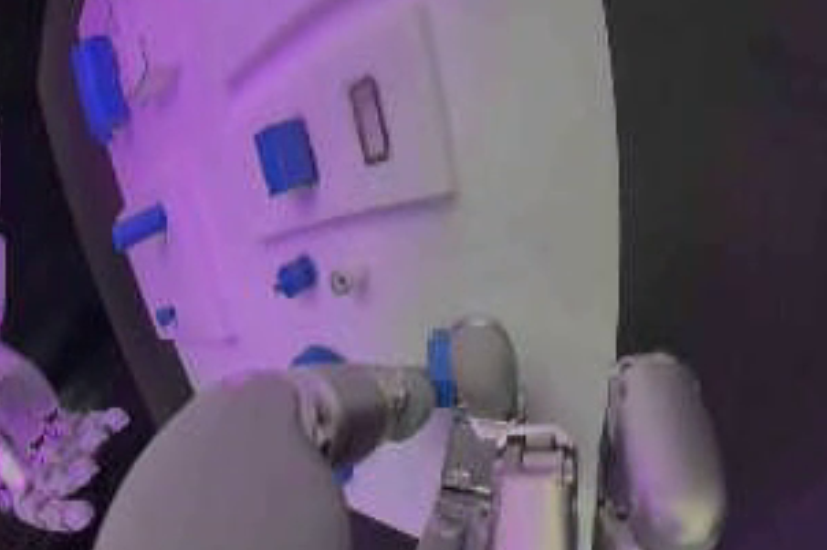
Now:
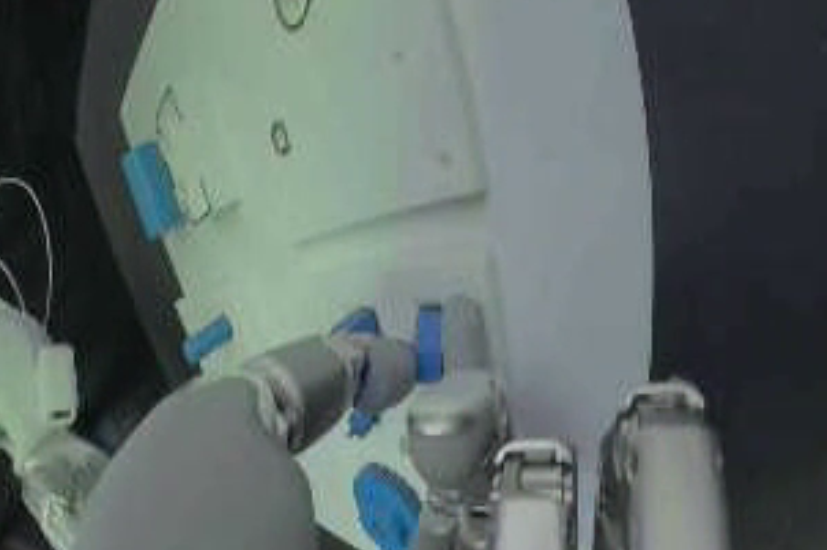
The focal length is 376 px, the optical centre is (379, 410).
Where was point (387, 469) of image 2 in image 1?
[323, 352]
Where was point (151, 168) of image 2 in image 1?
[100, 62]
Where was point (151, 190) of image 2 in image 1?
[97, 80]
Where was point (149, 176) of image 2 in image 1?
[96, 69]
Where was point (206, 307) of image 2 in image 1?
[145, 210]
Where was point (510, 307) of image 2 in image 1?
[452, 69]
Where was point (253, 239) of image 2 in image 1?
[189, 102]
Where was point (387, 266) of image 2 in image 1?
[317, 65]
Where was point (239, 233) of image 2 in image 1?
[176, 102]
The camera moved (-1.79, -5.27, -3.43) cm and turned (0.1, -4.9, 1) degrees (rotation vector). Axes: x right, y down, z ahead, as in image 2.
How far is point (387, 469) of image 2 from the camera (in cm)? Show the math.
Same point in image 1: (323, 352)
Lens distortion: too large to triangulate
Estimated depth ≈ 23.2 cm
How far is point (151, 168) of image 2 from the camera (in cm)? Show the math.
Same point in image 1: (100, 62)
Lens distortion: too large to triangulate
Estimated depth ≈ 22.9 cm
